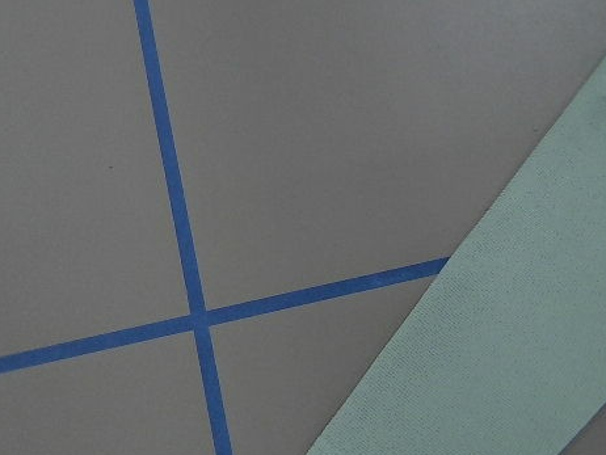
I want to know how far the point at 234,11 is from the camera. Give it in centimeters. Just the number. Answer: 44.0
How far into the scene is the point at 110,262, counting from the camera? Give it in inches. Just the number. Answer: 15.9
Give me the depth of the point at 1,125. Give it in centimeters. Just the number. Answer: 41.8
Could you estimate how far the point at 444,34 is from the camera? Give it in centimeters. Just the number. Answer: 44.2
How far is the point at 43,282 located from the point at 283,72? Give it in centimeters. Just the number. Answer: 21.4
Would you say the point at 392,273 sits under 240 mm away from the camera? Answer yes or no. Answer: No.
